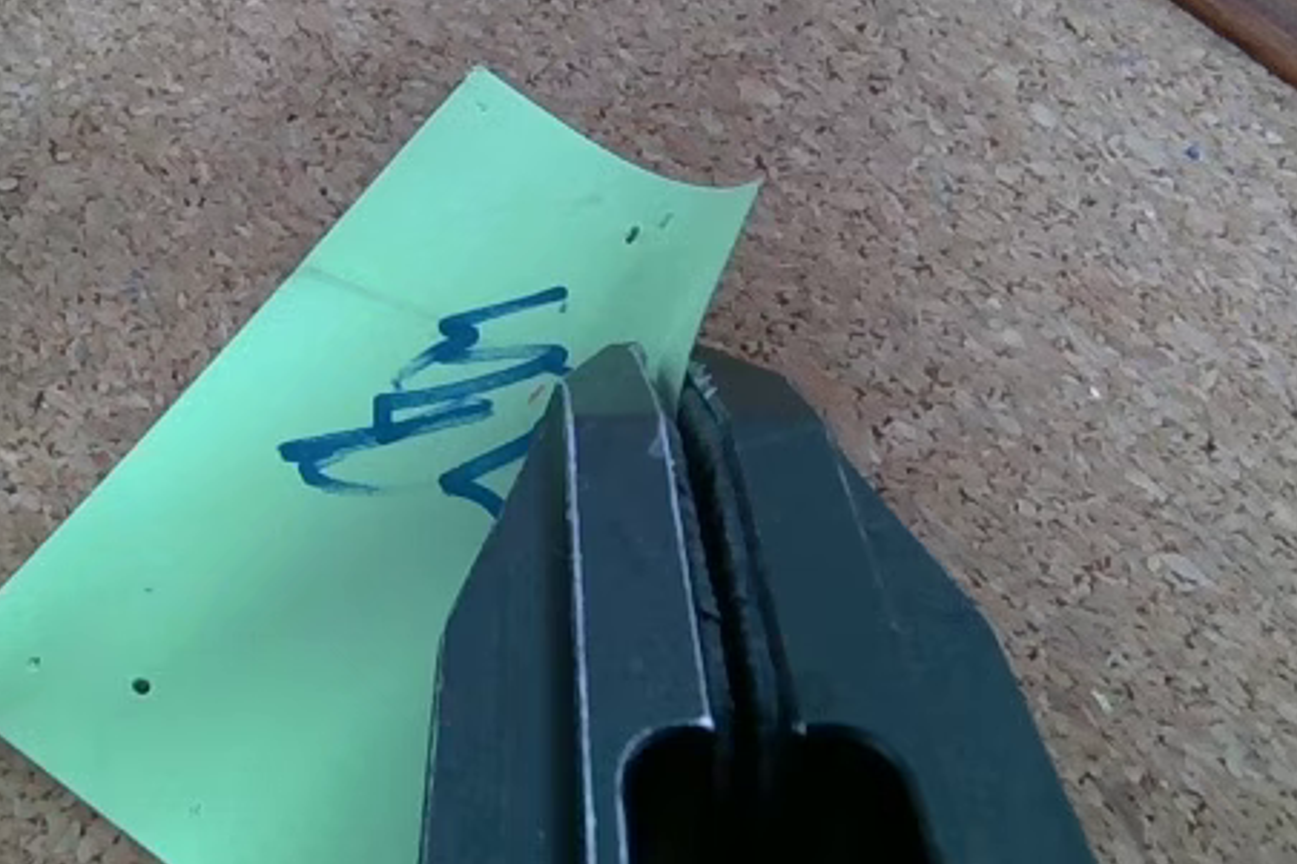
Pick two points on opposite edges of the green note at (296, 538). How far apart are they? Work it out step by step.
Physical span ~ 8.0 cm
Edges: (154, 854), (501, 85)
Apparent span = sqrt((501 - 154)**2 + (854 - 85)**2) = 844 px
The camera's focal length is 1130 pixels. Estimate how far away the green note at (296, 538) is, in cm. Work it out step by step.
Depth = focal length * physical span / apparent span = 1130 * 8.0 / 844 = 10.7 cm
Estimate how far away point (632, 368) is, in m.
0.093
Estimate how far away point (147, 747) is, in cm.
9.2
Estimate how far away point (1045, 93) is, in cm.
12.3
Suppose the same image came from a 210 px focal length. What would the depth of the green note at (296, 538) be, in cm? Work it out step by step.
Depth = focal length * physical span / apparent span = 210 * 8.0 / 844 = 2.0 cm
